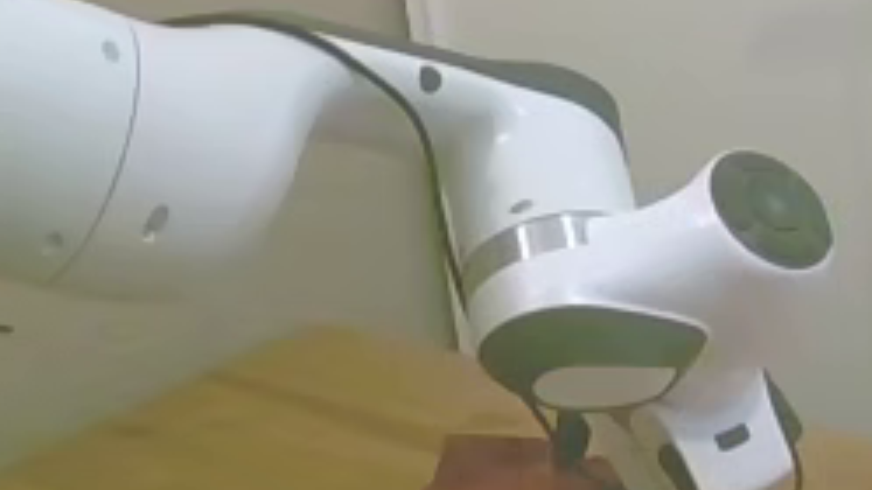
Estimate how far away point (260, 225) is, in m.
0.52
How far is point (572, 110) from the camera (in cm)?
70.0
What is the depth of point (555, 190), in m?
0.67
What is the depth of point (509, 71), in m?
0.70
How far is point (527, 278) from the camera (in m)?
0.64
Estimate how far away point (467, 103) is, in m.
0.68
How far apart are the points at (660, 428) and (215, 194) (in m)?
0.33
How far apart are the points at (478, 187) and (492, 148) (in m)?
0.02
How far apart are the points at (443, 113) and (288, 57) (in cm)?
11.7
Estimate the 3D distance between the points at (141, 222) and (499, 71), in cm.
25.7
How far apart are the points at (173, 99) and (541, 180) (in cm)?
22.8
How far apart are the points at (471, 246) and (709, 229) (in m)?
0.12
